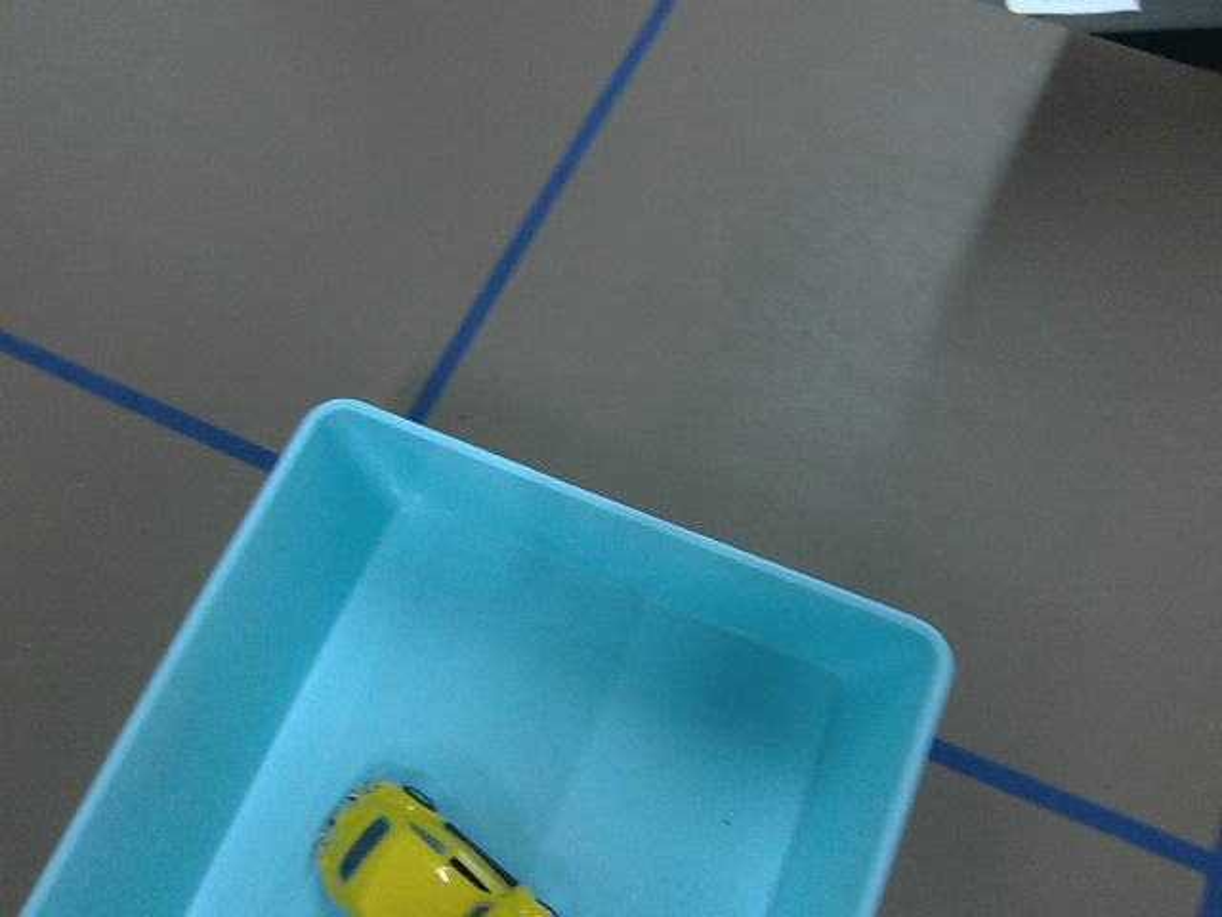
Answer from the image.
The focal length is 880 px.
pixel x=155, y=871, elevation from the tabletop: 1.9 inches
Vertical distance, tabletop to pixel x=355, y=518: 1.2 inches
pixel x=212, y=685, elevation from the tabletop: 2.8 inches
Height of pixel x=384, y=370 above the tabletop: 0.0 inches
